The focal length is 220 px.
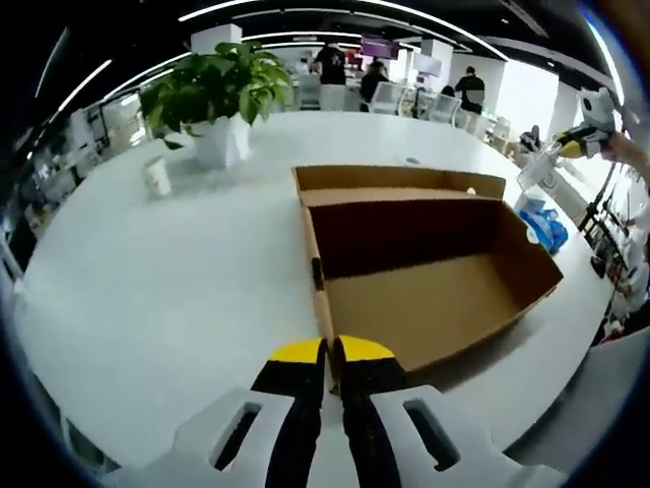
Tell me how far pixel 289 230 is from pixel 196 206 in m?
0.201

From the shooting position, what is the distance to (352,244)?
0.776 feet

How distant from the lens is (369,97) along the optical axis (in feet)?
7.283

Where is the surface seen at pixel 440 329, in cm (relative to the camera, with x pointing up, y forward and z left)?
(-9.4, 19.8, -11.7)

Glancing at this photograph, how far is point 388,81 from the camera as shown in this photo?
2.114 m

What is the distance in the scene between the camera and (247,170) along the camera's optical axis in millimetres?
433

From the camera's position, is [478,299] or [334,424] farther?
[478,299]

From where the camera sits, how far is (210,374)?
159 mm

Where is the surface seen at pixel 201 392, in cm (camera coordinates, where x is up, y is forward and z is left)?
(-14.7, 14.3, 12.9)

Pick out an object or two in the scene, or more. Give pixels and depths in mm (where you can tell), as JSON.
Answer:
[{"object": "potted plant", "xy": [218, 97], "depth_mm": 300}, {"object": "open shoe box", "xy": [427, 305], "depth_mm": 222}, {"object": "white table", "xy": [152, 285], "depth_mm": 219}, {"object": "soft pack", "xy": [543, 226]}, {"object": "small white cup", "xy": [157, 175], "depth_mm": 330}]

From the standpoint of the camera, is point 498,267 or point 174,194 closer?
point 498,267

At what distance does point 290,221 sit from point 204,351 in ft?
0.712

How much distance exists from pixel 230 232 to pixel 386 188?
264 mm

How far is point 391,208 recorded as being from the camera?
21.1 centimetres

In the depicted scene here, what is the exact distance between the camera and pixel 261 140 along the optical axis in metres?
0.571

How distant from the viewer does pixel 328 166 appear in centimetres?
32.9

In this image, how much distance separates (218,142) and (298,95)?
279.8cm

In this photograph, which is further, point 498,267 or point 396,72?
point 396,72
